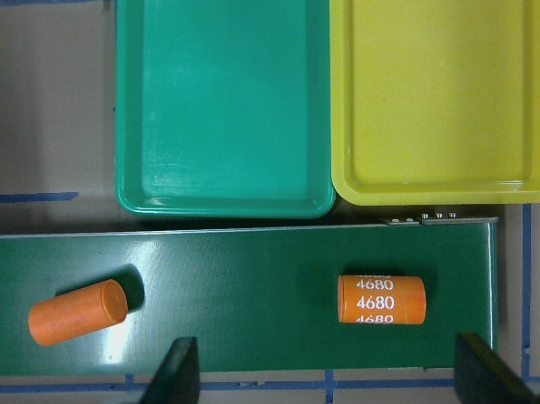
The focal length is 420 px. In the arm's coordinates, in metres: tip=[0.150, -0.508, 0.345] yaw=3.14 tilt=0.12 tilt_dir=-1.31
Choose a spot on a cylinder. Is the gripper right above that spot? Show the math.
Cylinder: pixel (87, 310)
Where the gripper would land: (313, 255)
Error right in the image ≈ -0.228 m
Error up in the image ≈ -0.048 m
Image right, in the arm's axes = (cos(yaw), sin(yaw)) = (cos(3.14), sin(3.14)) = (-1.000, 0.002)
Image up, in the arm's axes = (-sin(yaw), cos(yaw)) = (-0.002, -1.000)
Move = error right * image right + error up * image up = -0.228 * (-1.000, 0.002) + (-0.048) * (-0.002, -1.000) = (0.228, 0.048) m
Target = tip + move = (0.150, -0.508) + (0.228, 0.048) = (0.378, -0.460) m
Distance to move = sqrt(0.228^2 + 0.048^2) = 0.233 m
Lined up (within 0.02 m)? 0.233 >= 0.02, so no
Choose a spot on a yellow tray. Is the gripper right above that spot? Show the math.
Yellow tray: pixel (450, 63)
Where the gripper would land: (313, 255)
Error right in the image ≈ 0.167 m
Error up in the image ≈ 0.217 m
Image right, in the arm's axes = (cos(yaw), sin(yaw)) = (cos(3.14), sin(3.14)) = (-1.000, 0.002)
Image up, in the arm's axes = (-sin(yaw), cos(yaw)) = (-0.002, -1.000)
Move = error right * image right + error up * image up = 0.167 * (-1.000, 0.002) + 0.217 * (-0.002, -1.000) = (-0.167, -0.217) m
Target = tip + move = (0.150, -0.508) + (-0.167, -0.217) = (-0.017, -0.725) m
Distance to move = sqrt((-0.167)^2 + (-0.217)^2) = 0.274 m
Lined up (within 0.02 m)? 0.274 >= 0.02, so no
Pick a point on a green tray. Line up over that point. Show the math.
Green tray: pixel (252, 292)
Where the gripper would land: (313, 255)
Error right in the image ≈ -0.065 m
Error up in the image ≈ -0.037 m
Image right, in the arm's axes = (cos(yaw), sin(yaw)) = (cos(3.14), sin(3.14)) = (-1.000, 0.002)
Image up, in the arm's axes = (-sin(yaw), cos(yaw)) = (-0.002, -1.000)
Move = error right * image right + error up * image up = -0.065 * (-1.000, 0.002) + (-0.037) * (-0.002, -1.000) = (0.065, 0.037) m
Target = tip + move = (0.150, -0.508) + (0.065, 0.037) = (0.215, -0.471) m
Distance to move = sqrt(0.065^2 + 0.037^2) = 0.075 m
Lined up to begin with (within 0.02 m)? 0.075 >= 0.02, so no
